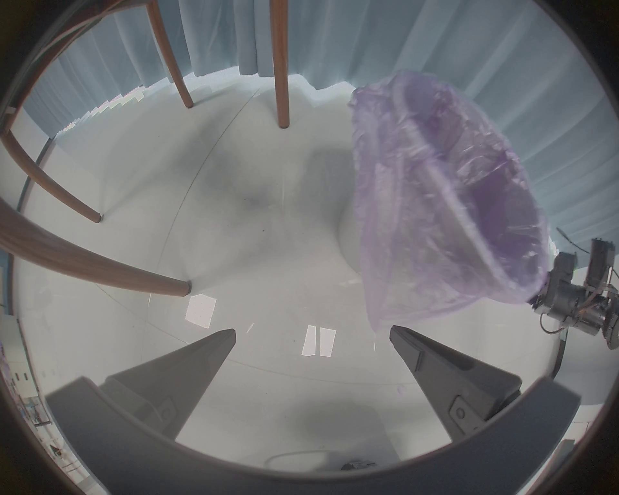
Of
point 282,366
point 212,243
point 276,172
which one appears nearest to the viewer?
point 282,366

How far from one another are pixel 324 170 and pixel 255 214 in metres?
0.174

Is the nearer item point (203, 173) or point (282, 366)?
point (282, 366)

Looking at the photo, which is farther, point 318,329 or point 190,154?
point 190,154

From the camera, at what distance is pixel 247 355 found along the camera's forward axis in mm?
243

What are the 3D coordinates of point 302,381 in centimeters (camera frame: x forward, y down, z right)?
(23.9, 22.8, -1.1)

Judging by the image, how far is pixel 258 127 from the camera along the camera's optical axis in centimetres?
35.1

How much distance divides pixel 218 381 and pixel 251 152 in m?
0.464

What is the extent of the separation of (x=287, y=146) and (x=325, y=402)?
1.721ft

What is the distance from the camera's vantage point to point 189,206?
293 millimetres

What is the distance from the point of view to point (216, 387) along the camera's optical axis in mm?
219

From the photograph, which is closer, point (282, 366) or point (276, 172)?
point (282, 366)

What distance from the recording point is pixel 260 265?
28.3cm

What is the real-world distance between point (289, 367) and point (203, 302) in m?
0.186

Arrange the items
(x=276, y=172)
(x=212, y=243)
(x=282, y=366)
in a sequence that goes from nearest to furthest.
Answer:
(x=282, y=366)
(x=212, y=243)
(x=276, y=172)

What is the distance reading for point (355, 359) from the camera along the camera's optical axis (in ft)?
0.839

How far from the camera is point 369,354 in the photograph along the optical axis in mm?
259

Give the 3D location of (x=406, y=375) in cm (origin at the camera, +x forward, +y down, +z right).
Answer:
(25.2, 25.1, 19.1)

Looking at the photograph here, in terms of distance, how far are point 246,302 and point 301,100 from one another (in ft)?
1.771

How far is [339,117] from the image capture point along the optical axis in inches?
15.21

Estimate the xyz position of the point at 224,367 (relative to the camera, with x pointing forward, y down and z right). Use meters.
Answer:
(0.232, 0.207, -0.147)

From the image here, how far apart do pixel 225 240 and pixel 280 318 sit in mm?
170

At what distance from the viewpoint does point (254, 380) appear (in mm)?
231
